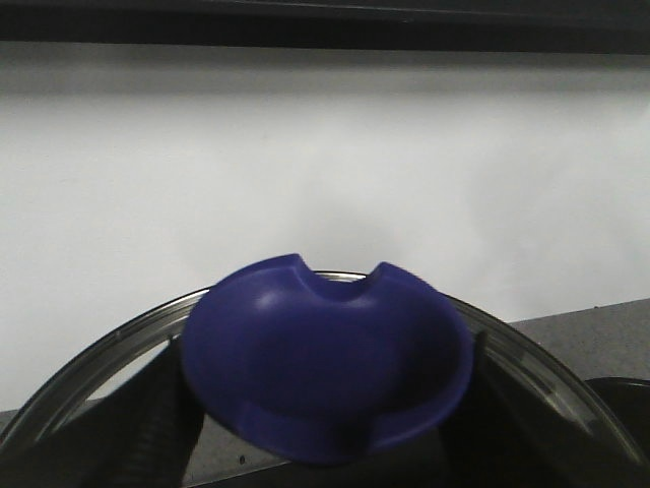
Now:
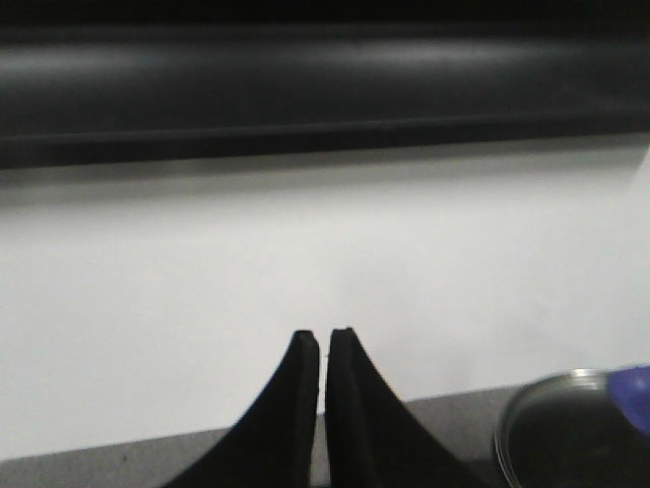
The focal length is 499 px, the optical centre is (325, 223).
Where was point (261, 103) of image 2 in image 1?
out of view
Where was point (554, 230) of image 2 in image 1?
[559, 166]
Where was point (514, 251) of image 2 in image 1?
[513, 188]
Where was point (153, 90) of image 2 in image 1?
out of view
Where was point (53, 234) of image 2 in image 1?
out of view
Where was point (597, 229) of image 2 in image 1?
[603, 166]
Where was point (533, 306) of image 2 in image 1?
[519, 248]
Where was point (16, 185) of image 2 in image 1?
out of view
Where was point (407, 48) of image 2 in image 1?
out of view
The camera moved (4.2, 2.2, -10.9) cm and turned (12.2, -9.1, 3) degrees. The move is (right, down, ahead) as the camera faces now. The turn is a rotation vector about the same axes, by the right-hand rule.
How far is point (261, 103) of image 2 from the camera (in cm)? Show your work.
In image 1: out of view, so can't triangulate
Depth by eye ≈ 37.6 cm
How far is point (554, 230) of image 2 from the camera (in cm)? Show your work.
In image 1: (559, 166)
Lens distortion: small
Without the rotation = (559, 166) rotated by (-12.2, 9.1, -3) degrees = (662, 257)
Shift in x = 662 - 554 = 108 px
Pixels from centre = 662 - 325 = 337 px
Depth = (focal length × move right - pixels from centre × move ahead) / shift = (499 × 4.2 - 337 × (-10.9)) / 108 = (2095.8 - (-3673.3)) / 108 = 5769.1 / 108 = 53.4 cm
